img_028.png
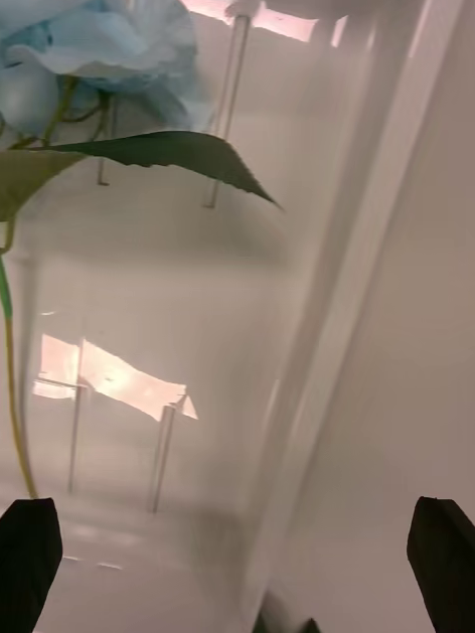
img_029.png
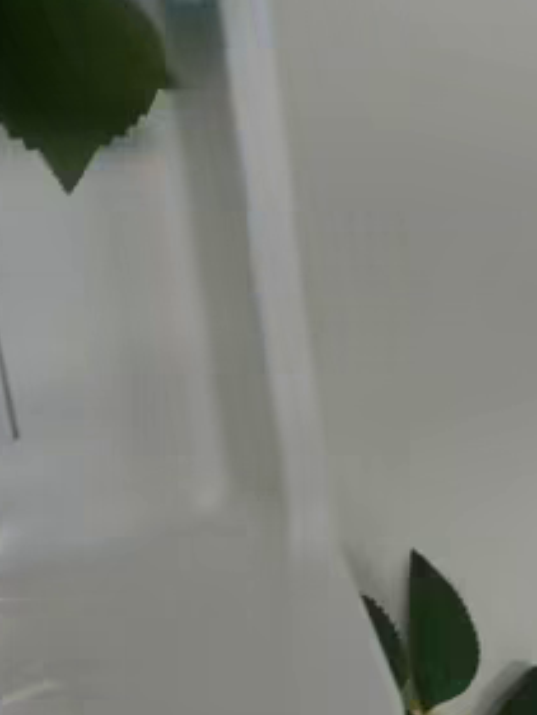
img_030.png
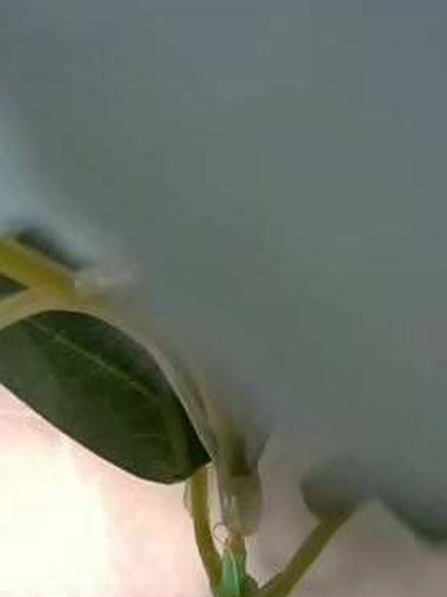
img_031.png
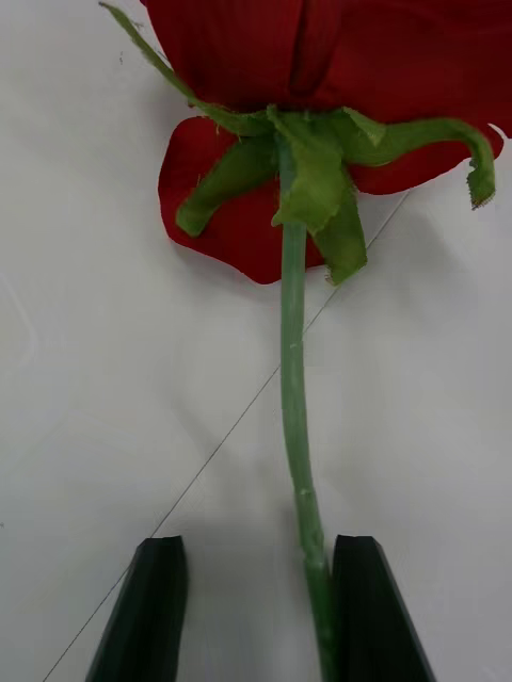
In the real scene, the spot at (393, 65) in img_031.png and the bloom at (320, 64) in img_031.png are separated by 15 mm, point to point.
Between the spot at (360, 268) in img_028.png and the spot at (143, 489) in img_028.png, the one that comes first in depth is the spot at (360, 268) in img_028.png.
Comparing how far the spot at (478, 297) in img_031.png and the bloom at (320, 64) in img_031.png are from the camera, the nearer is the bloom at (320, 64) in img_031.png.
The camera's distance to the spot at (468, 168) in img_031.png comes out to 123 mm.
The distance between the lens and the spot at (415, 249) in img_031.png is 118 mm.
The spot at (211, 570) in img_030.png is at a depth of 103 mm.
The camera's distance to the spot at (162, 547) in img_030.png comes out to 104 mm.
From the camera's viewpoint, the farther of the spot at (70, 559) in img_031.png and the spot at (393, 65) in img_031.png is the spot at (70, 559) in img_031.png.
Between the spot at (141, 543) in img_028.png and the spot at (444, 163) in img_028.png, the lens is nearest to the spot at (444, 163) in img_028.png.
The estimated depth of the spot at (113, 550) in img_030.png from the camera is 106 mm.
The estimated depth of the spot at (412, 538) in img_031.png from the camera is 107 mm.
